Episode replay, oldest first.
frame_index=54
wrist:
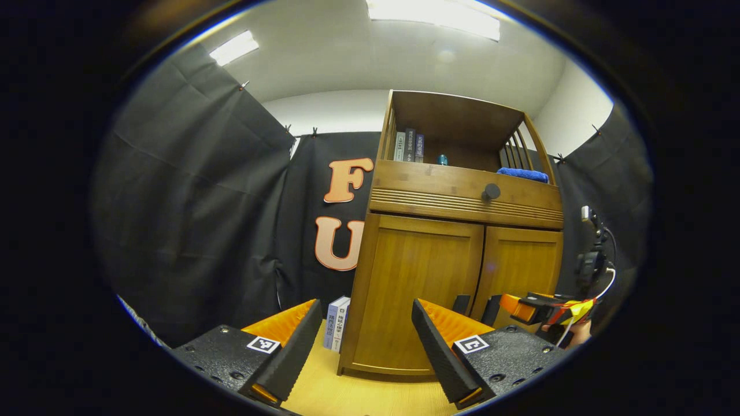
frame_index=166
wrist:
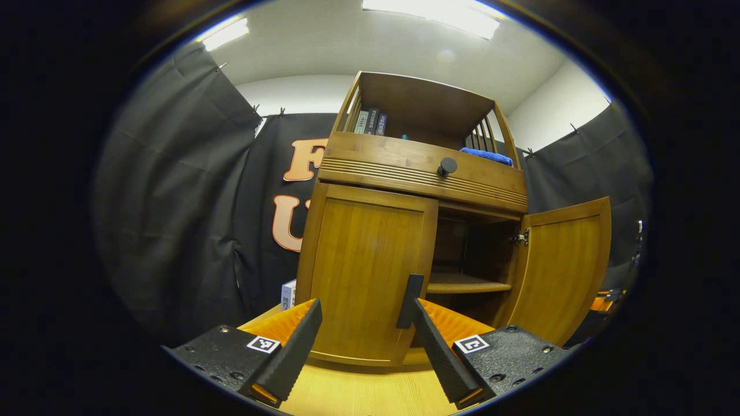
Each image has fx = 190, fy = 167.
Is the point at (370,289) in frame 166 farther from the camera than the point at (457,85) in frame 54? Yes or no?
No
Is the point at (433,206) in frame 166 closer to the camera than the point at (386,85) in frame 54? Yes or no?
Yes
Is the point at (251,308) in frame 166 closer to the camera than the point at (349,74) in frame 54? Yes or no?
Yes
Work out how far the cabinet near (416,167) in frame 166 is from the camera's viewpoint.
Roughly 39.7 centimetres
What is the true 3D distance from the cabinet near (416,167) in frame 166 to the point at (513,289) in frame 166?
Roughly 43.9 centimetres
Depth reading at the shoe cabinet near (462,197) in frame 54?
Roughly 38.9 centimetres
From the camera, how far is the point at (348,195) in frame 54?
Roughly 99.1 centimetres
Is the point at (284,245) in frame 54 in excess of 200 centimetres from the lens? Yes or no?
No
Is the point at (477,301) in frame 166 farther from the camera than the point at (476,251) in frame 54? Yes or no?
Yes
